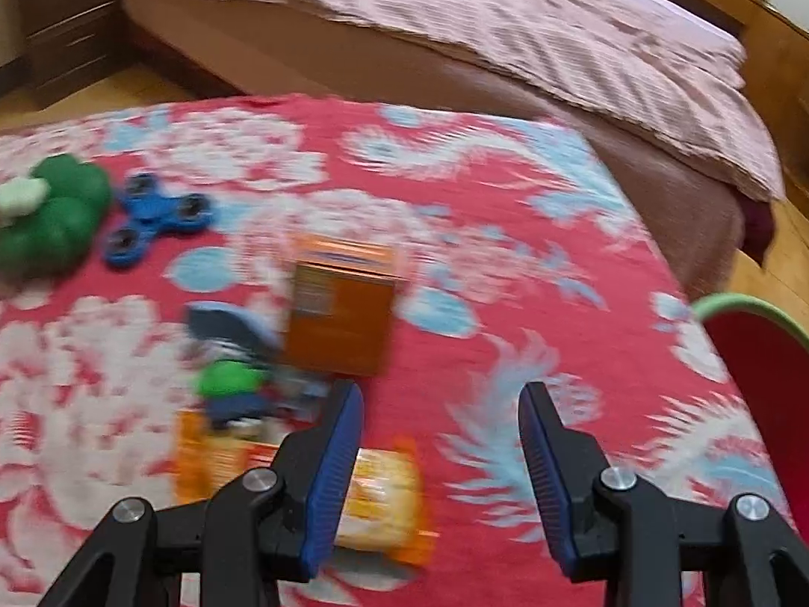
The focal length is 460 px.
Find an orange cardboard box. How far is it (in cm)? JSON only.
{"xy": [341, 312], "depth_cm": 16.5}
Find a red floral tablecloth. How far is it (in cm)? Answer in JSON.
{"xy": [79, 379], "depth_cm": 16.0}
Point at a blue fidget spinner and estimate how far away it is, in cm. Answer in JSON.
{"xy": [154, 222], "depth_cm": 22.1}
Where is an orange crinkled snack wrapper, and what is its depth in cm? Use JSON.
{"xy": [378, 498], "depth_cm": 14.9}
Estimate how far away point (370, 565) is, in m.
0.150
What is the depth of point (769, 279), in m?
1.354
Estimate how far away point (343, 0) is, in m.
0.788
